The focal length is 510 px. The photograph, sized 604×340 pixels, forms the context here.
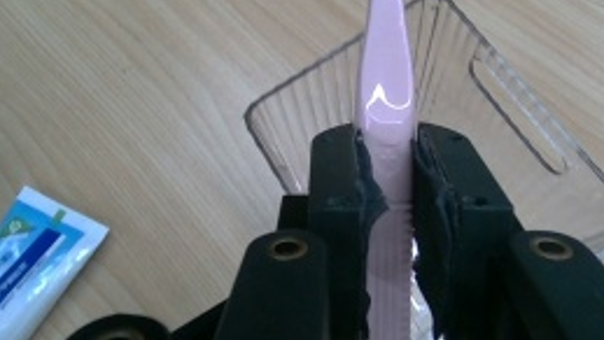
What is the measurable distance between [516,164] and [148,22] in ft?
0.835

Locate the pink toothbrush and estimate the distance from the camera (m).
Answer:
(385,68), 0.104 m

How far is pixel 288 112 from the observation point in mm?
200

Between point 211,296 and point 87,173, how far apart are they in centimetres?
10.7

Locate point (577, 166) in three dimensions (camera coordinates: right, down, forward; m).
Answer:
(0.094, -0.001, 0.165)

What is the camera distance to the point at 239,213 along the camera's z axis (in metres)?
0.287

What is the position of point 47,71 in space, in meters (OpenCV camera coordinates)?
(-0.164, -0.065, 0.336)

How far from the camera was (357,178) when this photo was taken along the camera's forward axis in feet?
0.283

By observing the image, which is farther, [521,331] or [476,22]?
[476,22]

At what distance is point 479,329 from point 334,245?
0.089 ft

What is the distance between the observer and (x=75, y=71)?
333 mm

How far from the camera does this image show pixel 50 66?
337mm

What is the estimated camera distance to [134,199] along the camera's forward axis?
11.71 inches

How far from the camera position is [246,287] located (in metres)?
0.066

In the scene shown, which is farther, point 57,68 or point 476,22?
point 57,68

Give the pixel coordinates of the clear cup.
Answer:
(511, 138)

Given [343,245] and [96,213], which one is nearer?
[343,245]

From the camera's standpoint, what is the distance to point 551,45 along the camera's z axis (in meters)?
0.299

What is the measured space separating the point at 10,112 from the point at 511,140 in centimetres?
29.8
